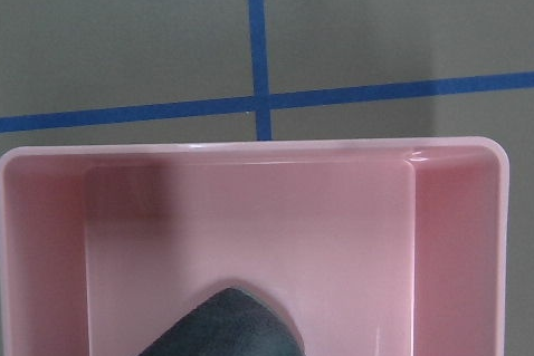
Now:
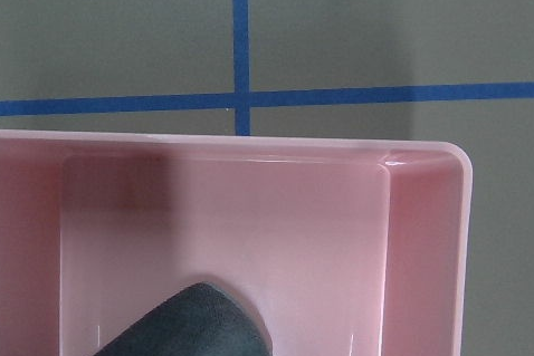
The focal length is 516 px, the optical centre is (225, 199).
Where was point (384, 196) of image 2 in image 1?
[409, 192]
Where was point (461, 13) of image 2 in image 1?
[478, 5]
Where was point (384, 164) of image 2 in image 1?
[410, 160]
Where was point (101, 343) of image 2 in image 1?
[130, 353]
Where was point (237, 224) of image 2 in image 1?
[263, 228]
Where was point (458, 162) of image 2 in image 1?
[494, 156]
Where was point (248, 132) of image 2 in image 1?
[270, 134]
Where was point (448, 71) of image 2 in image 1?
[467, 64]
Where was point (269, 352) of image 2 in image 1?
[303, 353]
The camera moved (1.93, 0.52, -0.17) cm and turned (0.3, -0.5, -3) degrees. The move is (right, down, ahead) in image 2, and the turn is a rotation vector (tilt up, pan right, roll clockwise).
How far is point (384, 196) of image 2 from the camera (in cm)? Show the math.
In image 1: (409, 192)
Lens distortion: small
Corrected for the turn = (409, 192) rotated by (-0.3, 0.5, 3) degrees = (414, 204)
Shift in x = 414 - 384 = 30 px
Pixels from centre = 414 - 225 = 189 px
Depth = (focal length * move right - pixels from centre * move ahead) / shift = (516 * 1.93 - 189 * (-0.17)) / 30 = (995.88 - (-32.13)) / 30 = 1028.01 / 30 = 34.3 cm
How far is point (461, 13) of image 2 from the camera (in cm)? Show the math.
In image 1: (478, 5)
Lens distortion: small
Corrected for the turn = (478, 5) rotated by (-0.3, 0.5, 3) degrees = (493, 21)
Shift in x = 493 - 461 = 32 px
Pixels from centre = 493 - 225 = 268 px
Depth = (focal length * move right - pixels from centre * move ahead) / shift = (516 * 1.93 - 268 * (-0.17)) / 32 = (995.88 - (-45.56)) / 32 = 1041.44 / 32 = 32.5 cm
